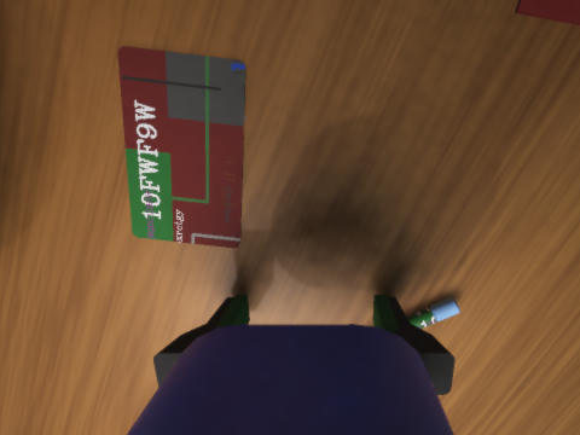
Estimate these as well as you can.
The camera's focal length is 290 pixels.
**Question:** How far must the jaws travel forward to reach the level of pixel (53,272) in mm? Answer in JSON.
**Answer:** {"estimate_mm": 5}

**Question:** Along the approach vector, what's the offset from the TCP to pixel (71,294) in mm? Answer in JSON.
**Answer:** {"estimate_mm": 5}

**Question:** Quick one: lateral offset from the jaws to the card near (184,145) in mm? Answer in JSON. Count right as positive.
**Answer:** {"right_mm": -57}

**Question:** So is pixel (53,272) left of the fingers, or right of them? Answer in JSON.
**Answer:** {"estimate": "left"}

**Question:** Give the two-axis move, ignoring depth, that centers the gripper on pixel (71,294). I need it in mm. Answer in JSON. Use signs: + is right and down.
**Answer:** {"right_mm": -129, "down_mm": -4}

